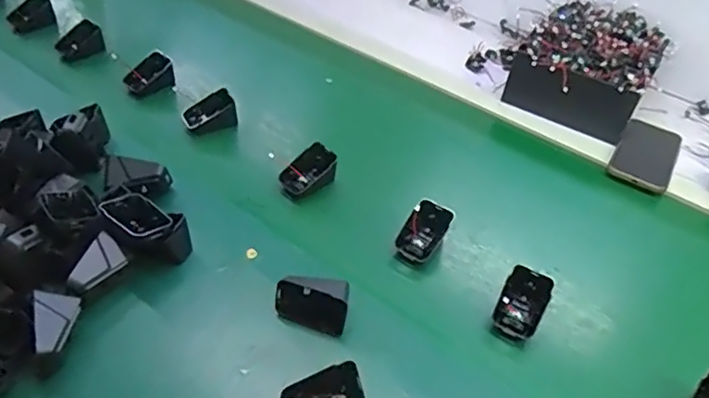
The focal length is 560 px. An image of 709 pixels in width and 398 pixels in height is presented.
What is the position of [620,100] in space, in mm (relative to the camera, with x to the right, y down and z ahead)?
(356, -132, 749)

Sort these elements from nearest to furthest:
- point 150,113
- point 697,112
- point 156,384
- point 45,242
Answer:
point 156,384
point 45,242
point 150,113
point 697,112

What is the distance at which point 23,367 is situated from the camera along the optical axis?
1.564 feet

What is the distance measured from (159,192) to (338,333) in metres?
0.26

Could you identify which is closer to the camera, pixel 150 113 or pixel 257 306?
pixel 257 306

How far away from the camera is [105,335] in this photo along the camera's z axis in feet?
1.66

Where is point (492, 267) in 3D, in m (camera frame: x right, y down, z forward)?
(0.149, 0.073, 0.604)

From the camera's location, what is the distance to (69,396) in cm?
46.6

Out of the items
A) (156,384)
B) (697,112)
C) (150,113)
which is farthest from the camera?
(697,112)

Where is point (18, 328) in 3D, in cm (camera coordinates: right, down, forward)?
(-29.3, 11.3, 48.9)

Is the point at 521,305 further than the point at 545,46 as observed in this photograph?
No

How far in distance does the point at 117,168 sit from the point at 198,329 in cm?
20.2

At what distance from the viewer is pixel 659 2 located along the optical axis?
34.87 inches

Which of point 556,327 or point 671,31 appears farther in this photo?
point 671,31

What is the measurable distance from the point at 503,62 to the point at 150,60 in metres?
0.55

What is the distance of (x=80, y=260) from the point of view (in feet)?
1.67

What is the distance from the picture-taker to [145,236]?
52.3cm

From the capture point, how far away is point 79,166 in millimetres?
634

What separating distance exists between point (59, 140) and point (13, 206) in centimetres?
9.5

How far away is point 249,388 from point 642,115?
72.3 cm

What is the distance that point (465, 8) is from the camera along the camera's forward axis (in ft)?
3.45

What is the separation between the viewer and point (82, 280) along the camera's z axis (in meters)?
0.51

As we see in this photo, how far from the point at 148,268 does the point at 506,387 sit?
36.0cm
